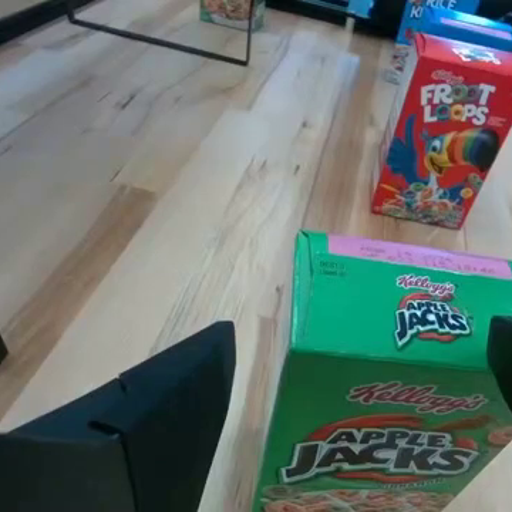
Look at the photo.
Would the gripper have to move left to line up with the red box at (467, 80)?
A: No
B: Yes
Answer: A
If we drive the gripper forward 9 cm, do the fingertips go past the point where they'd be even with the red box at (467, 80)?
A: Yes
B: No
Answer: B
